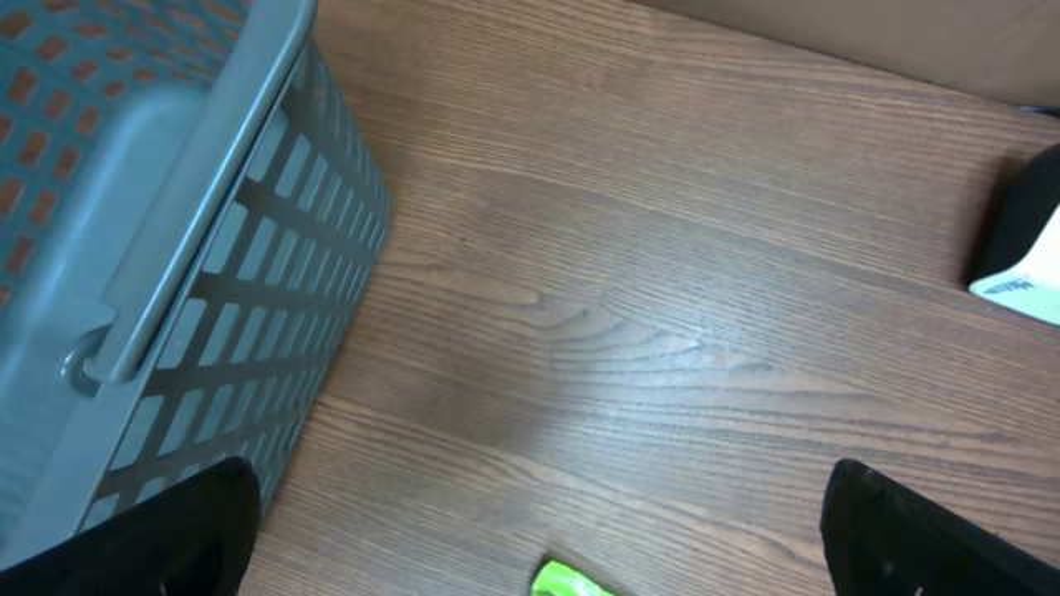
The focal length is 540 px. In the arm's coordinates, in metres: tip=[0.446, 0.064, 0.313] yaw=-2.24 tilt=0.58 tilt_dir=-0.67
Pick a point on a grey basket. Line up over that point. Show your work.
Grey basket: pixel (196, 199)
Spot straight below the gripper: (529, 393)
Gap right in the image ≈ -0.095 m
Gap up in the image ≈ 0.067 m
Image right, in the arm's axes = (cos(yaw), sin(yaw)) = (cos(-2.24), sin(-2.24)) = (-0.620, -0.784)
Image up, in the arm's axes = (-sin(yaw), cos(yaw)) = (0.784, -0.620)
Move = gap right × image right + gap up × image up = -0.095 × (-0.620, -0.784) + 0.067 × (0.784, -0.620) = (0.111, 0.033) m
Goal = tip + move = (0.446, 0.064) + (0.111, 0.033) = (0.557, 0.097) m
Length of the move = √(0.111² + 0.033²) = 0.116 m
Lined up to begin with (within 0.02 m)? 0.116 ≥ 0.02, so no
